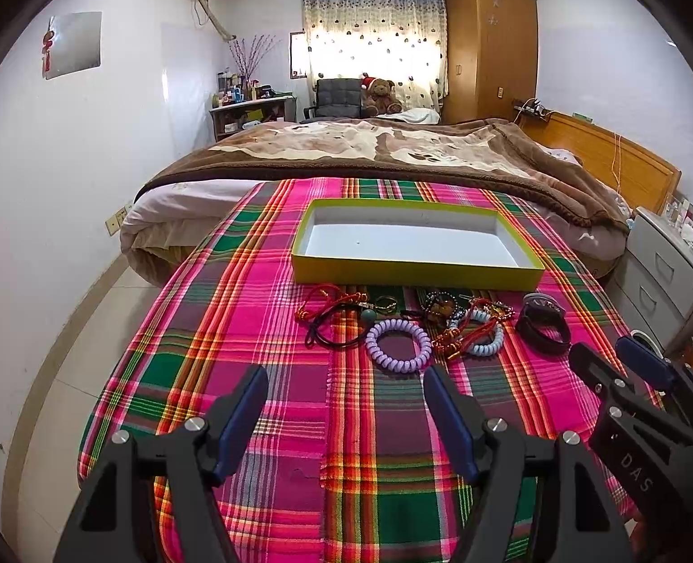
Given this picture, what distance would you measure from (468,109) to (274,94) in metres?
1.736

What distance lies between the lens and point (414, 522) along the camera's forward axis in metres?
0.110

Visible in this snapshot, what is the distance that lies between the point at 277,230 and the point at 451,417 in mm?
339

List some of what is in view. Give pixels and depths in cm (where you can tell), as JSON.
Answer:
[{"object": "light blue coil bracelet", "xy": [486, 342]}, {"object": "plaid cloth", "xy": [267, 346], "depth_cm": 21.7}, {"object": "black band", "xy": [543, 327]}, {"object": "purple coil bracelet", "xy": [398, 345]}, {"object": "brown blanket", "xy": [393, 152]}, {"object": "yellow-rimmed tray", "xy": [416, 270], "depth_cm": 26.0}]

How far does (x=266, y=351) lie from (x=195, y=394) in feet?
0.227

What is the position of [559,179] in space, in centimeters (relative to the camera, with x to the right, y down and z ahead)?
(87.1, -43.5, 83.0)

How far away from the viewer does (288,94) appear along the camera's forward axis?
7.175ft

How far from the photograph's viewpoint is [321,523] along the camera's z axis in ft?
0.367

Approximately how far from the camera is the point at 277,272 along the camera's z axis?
294 mm

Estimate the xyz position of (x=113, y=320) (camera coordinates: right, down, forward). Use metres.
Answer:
(-1.049, 0.158, 0.909)

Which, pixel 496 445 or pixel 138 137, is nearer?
pixel 496 445

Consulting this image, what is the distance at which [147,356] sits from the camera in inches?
7.80

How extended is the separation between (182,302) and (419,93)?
283.0 cm

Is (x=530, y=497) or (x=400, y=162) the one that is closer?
(x=530, y=497)

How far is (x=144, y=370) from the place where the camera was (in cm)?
18.5

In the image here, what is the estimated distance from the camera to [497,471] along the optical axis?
5.0 centimetres

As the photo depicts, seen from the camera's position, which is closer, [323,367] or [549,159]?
[323,367]

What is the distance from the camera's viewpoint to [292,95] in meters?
2.229
